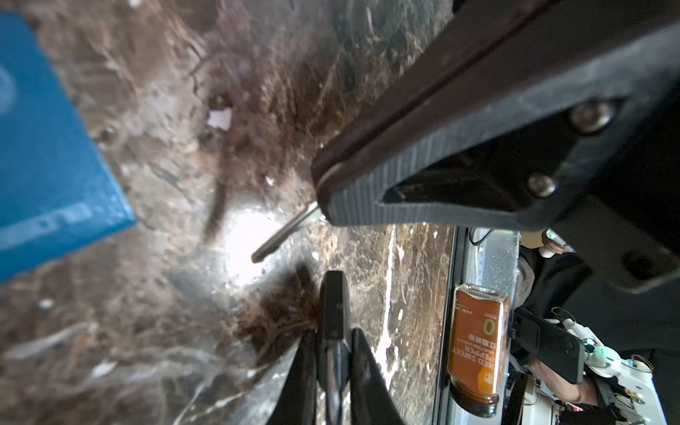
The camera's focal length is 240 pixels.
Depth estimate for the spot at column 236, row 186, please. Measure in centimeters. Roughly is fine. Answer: The camera is 8cm from the spot at column 236, row 186.
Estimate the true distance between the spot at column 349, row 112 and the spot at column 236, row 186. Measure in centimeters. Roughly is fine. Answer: I get 6cm.
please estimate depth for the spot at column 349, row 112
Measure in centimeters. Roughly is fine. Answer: It's about 11cm away.
